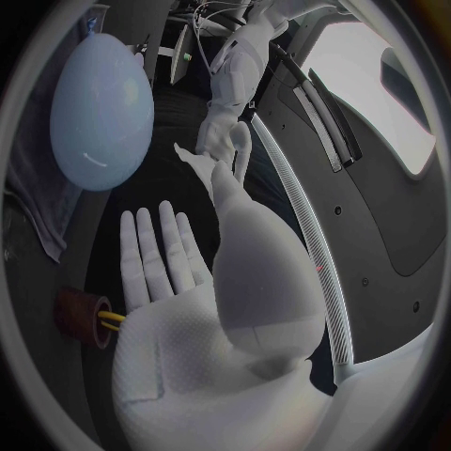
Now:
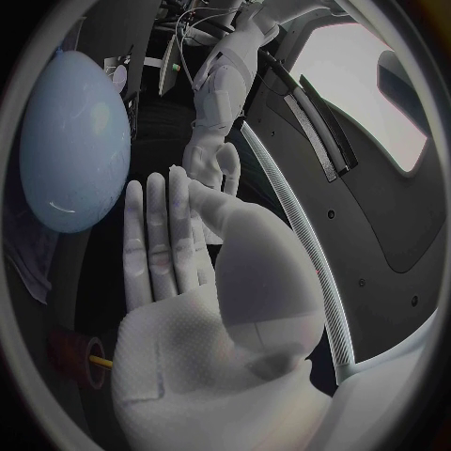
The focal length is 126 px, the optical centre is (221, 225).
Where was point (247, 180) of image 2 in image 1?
[256, 171]
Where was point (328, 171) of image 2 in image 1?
[334, 162]
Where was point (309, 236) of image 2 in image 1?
[315, 230]
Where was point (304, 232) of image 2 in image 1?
[310, 226]
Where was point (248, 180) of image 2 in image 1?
[257, 171]
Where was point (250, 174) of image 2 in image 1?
[259, 165]
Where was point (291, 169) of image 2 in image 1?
[300, 163]
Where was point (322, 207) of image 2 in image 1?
[329, 202]
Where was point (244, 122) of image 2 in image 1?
[255, 114]
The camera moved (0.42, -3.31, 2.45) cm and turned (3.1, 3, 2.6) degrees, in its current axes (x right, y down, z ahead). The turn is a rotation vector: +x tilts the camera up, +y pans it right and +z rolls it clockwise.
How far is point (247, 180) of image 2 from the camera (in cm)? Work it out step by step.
Match in image 1: (256, 171)
Lens distortion: too large to triangulate
Estimated depth ≈ 146.1 cm
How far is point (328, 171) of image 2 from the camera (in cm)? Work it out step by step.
Match in image 1: (334, 162)
Lens distortion: too large to triangulate
Estimated depth ≈ 37.1 cm
